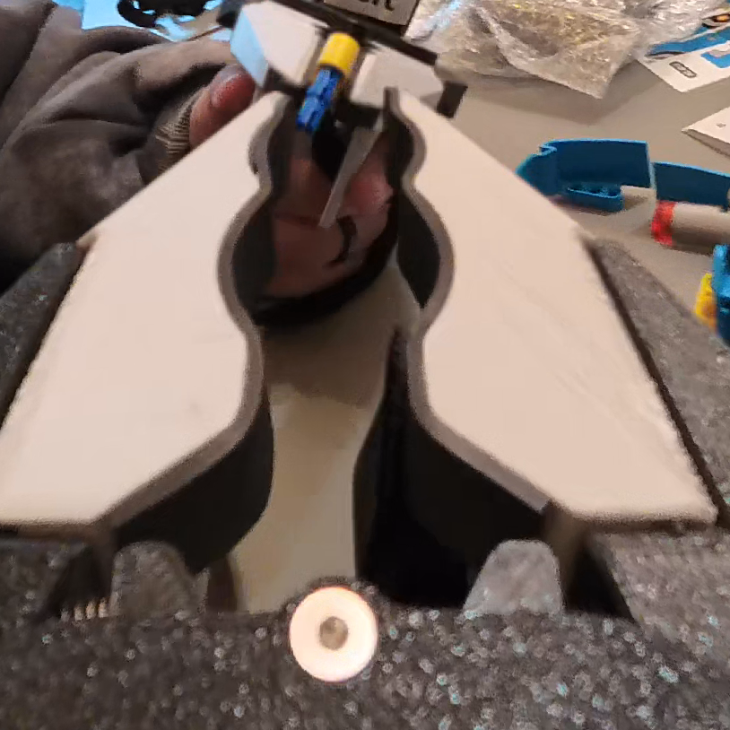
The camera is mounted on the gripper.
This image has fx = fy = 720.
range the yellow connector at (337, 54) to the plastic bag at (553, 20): 10.3 inches.
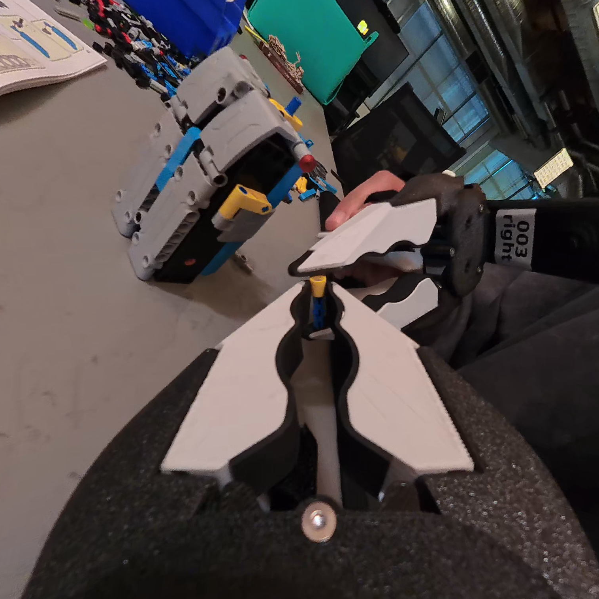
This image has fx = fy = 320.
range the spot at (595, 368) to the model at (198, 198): 12.3 inches.
